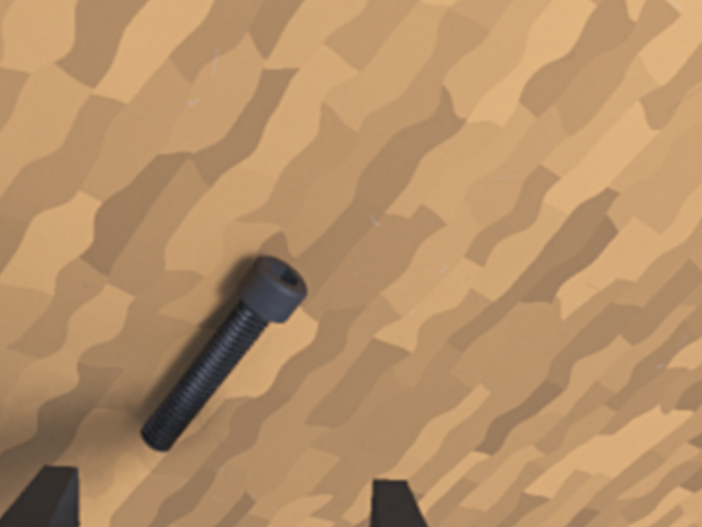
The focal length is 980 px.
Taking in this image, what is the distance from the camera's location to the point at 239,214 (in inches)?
7.42

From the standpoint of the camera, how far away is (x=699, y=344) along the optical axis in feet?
0.85

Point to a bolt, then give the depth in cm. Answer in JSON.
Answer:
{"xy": [227, 344], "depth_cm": 19.6}

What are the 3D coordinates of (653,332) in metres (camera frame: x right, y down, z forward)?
(0.075, 0.017, 0.250)

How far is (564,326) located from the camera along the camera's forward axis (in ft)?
0.78

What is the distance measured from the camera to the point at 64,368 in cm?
19.8

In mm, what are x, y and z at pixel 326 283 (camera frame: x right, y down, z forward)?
(-5, 4, 206)

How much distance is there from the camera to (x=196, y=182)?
181 millimetres

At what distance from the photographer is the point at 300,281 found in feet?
0.64

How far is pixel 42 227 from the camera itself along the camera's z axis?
17.6 cm

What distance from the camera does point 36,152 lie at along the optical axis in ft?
0.55
